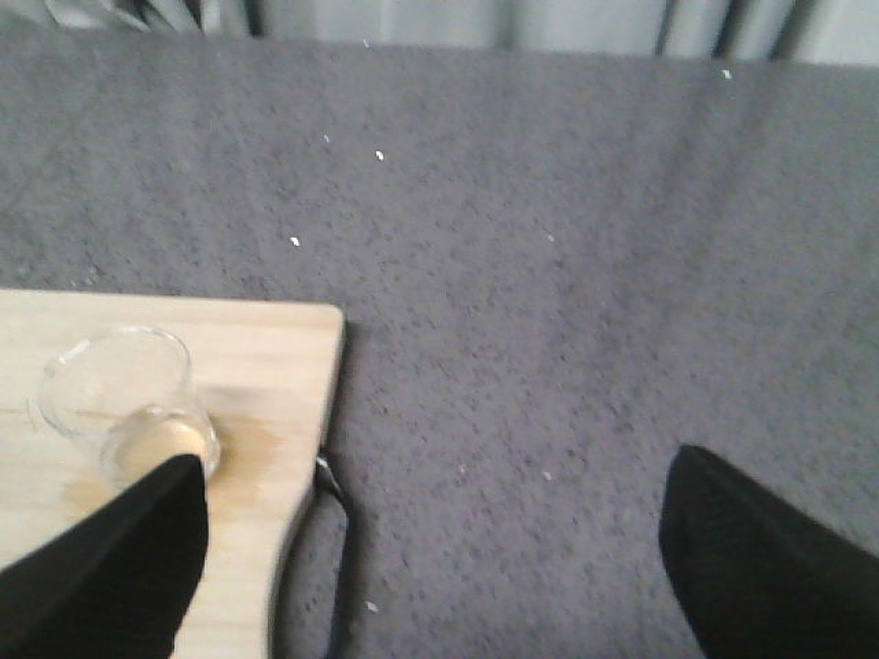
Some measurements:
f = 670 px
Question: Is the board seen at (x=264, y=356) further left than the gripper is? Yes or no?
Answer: Yes

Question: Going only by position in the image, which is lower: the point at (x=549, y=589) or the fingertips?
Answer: The point at (x=549, y=589)

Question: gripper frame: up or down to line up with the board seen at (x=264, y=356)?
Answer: down

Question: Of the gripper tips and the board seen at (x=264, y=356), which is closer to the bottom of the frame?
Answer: The gripper tips

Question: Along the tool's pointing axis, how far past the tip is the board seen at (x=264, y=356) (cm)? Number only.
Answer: 19.3

